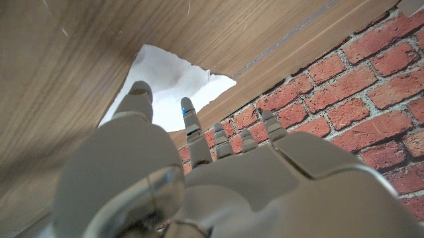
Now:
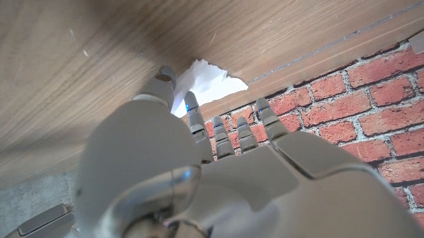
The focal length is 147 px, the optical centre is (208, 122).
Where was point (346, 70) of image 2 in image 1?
[341, 48]
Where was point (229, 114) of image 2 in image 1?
[232, 116]
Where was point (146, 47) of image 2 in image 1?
[124, 23]
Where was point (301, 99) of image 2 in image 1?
[301, 86]
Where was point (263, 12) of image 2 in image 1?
out of view
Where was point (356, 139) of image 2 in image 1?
[369, 115]
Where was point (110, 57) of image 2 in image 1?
[91, 38]
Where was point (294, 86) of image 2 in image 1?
[292, 75]
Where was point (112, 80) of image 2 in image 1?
[100, 69]
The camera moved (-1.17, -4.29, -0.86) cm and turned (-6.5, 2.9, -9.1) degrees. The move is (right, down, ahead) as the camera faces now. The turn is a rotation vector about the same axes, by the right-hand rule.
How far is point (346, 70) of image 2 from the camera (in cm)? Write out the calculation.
Match in image 1: (341, 48)
Lens distortion: small, but non-square pixels can throw off triangulation
Depth ≈ 45.2 cm
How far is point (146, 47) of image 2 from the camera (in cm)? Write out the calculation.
Match in image 1: (124, 23)
Lens distortion: small, but non-square pixels can throw off triangulation
Depth ≈ 11.4 cm
